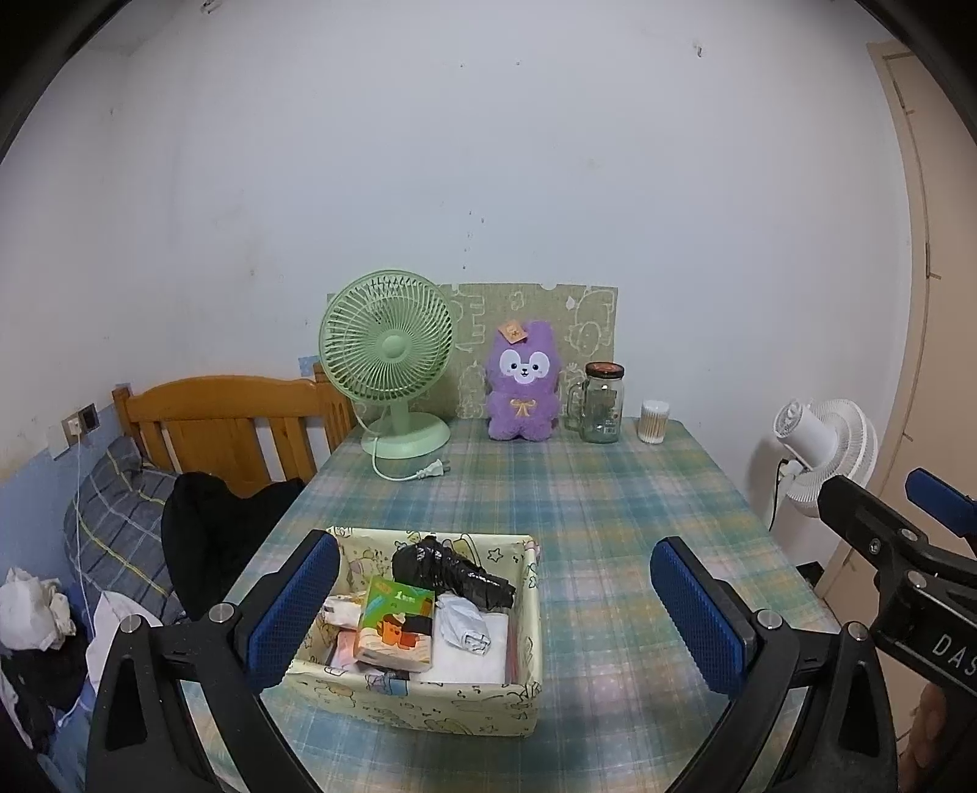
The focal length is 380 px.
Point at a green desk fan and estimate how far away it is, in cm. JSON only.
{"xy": [384, 334], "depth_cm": 51.7}
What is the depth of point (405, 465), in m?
0.62
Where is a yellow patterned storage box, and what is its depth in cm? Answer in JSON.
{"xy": [378, 698], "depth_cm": 19.4}
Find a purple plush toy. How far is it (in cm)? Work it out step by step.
Pixel: (524, 370)
Opposite edges: (523, 340), (523, 437)
Span in pixels = 437 − 340 = 97 px
Physical span ≈ 17.9 cm
Depth = focal length × physical span ÷ span in pixels = 380 × 17.9 ÷ 97 = 70.1 cm
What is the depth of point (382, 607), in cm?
25.0
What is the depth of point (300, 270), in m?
0.67
